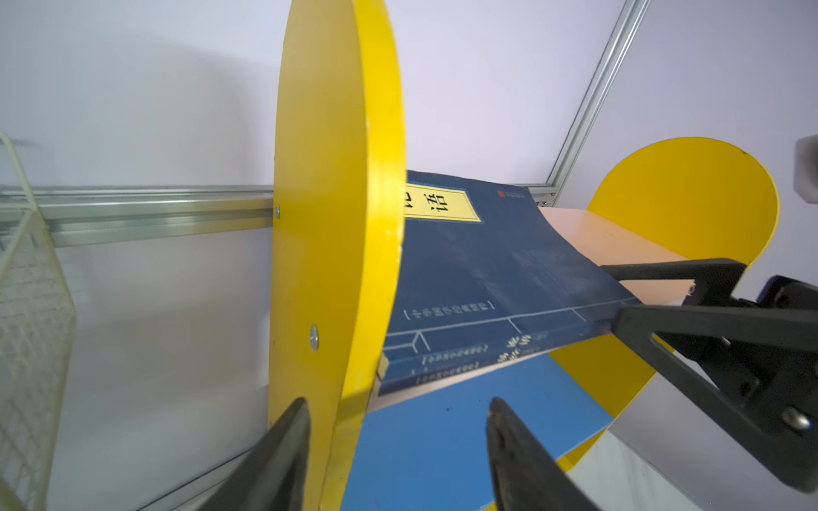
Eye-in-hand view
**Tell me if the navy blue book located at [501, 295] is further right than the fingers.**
Yes.

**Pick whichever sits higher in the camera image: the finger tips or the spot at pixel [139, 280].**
The spot at pixel [139, 280].

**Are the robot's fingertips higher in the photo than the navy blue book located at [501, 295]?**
No.

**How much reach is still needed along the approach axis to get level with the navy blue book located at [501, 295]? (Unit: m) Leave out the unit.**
0.061

